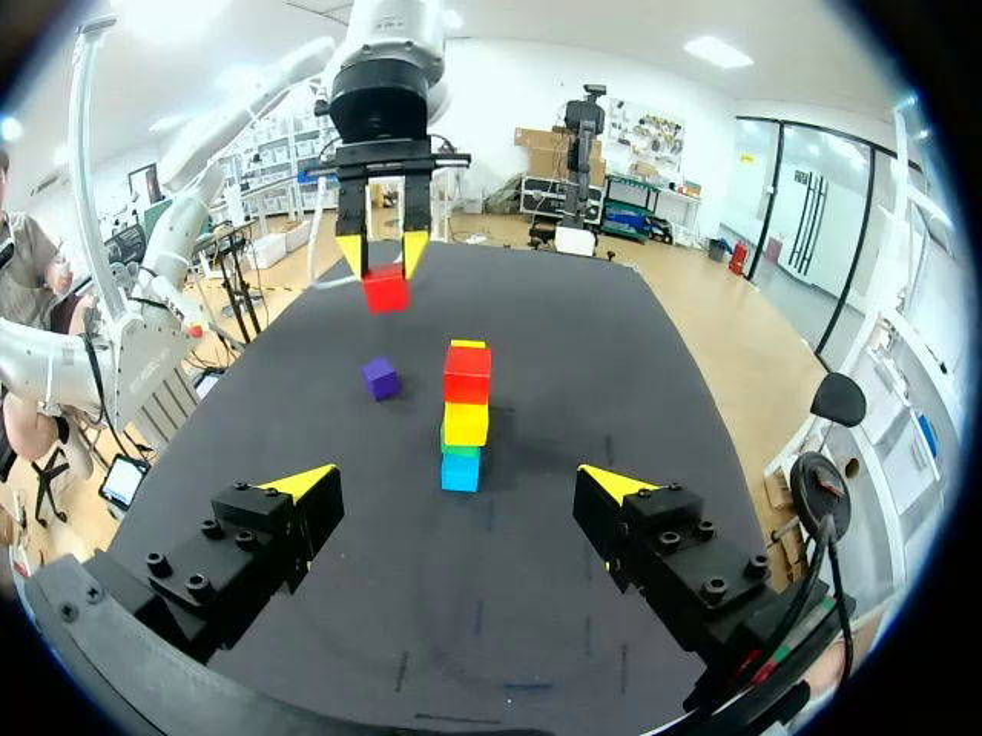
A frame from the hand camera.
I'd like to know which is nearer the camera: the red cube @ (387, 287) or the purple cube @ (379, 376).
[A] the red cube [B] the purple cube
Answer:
[A]
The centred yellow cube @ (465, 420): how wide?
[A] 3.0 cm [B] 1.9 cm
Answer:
[A]
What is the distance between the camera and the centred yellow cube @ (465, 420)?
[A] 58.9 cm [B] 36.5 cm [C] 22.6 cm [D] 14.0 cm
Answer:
[C]
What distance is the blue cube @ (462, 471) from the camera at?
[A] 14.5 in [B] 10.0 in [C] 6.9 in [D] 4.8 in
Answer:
[B]
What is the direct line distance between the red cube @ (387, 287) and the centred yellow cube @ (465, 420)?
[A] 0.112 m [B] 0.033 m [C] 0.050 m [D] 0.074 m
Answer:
[A]
